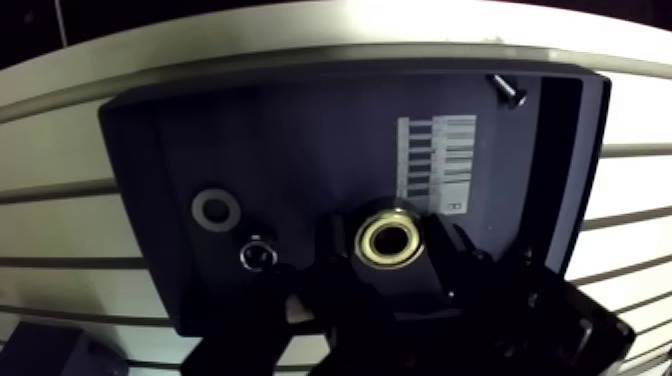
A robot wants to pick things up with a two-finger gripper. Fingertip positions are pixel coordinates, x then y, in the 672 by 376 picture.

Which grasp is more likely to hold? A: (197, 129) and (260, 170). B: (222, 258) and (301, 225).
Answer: B

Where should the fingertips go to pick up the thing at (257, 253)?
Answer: [[221, 233], [299, 250]]

